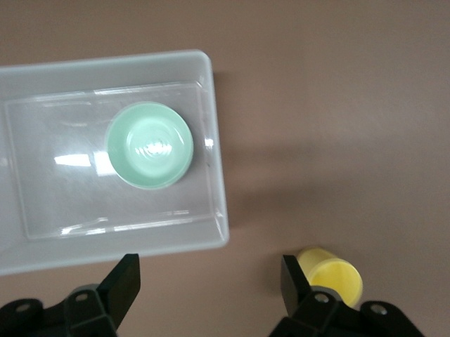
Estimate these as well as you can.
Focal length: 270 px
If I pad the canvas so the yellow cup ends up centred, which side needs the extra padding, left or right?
right
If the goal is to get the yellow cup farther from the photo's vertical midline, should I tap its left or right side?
left
